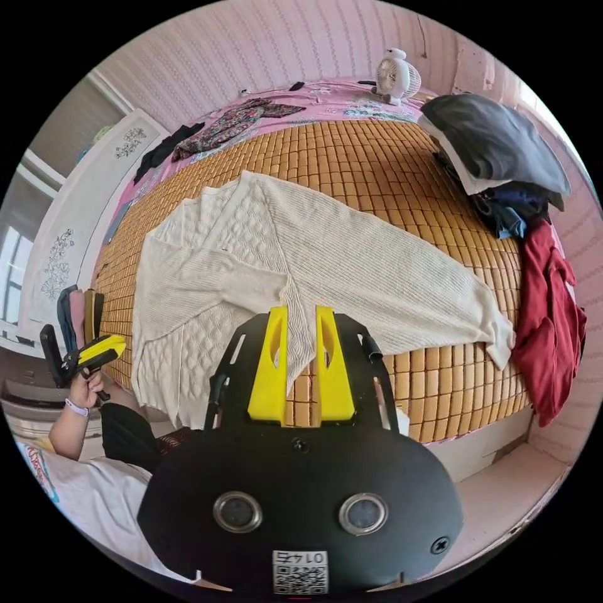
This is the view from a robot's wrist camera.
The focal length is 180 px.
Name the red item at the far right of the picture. It is a piece of red clothing.
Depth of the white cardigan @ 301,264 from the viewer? Close to 29.5 centimeters.
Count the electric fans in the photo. One
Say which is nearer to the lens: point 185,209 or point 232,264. Looks like point 232,264.
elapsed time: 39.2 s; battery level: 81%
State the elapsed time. 39.2 s
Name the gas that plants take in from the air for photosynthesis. Carbon dioxide
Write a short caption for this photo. A cream knitted garment lies spread out on a tiled mat in front of a black and yellow gripper.
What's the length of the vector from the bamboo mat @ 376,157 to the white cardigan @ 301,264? Estimated: 35.2 centimeters.
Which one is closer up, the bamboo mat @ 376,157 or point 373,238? Point 373,238 is closest.
